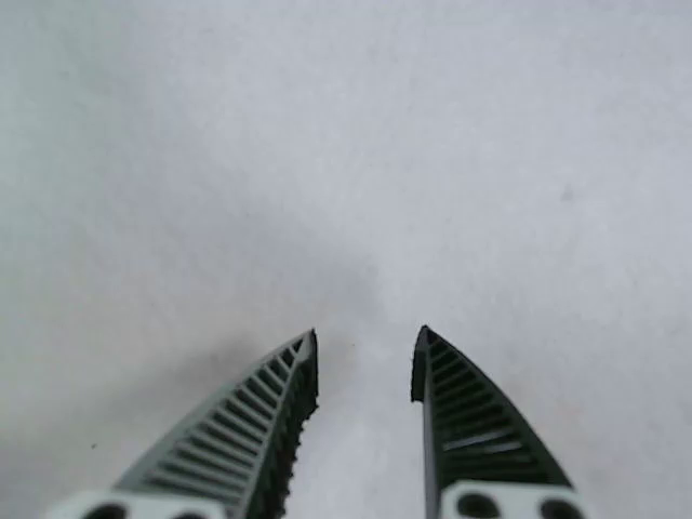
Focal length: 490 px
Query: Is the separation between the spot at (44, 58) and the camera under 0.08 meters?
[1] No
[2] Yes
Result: [1]
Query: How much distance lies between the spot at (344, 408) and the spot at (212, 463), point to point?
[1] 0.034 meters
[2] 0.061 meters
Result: [2]
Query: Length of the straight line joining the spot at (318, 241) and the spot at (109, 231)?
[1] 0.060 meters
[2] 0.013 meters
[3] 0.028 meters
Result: [1]
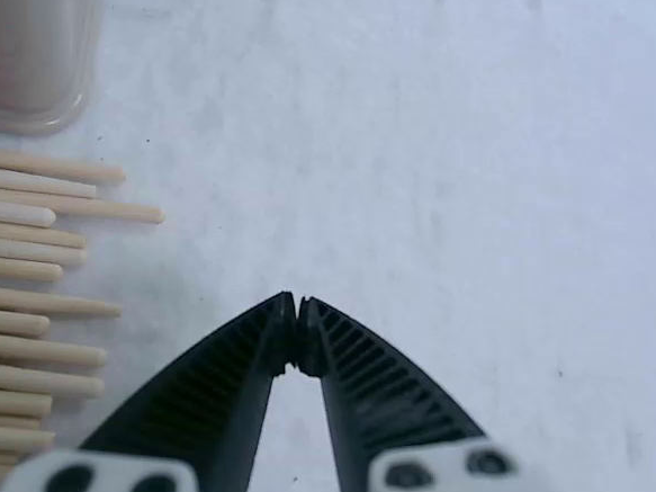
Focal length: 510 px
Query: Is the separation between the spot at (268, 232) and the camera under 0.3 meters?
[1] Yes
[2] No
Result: [1]
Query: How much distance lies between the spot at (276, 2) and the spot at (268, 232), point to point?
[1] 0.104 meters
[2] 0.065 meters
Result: [1]
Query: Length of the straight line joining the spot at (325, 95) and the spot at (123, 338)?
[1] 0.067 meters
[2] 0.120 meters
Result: [2]
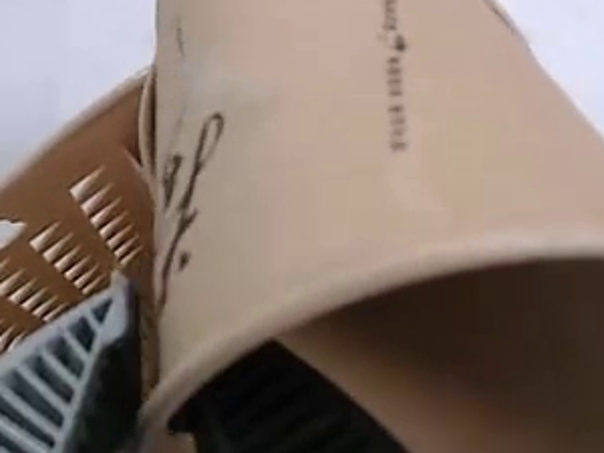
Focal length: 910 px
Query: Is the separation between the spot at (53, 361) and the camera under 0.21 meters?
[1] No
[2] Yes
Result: [2]
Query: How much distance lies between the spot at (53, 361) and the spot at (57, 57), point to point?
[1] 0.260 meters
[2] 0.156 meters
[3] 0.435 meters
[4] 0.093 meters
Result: [1]
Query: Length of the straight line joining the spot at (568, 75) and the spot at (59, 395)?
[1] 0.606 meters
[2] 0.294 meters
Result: [2]
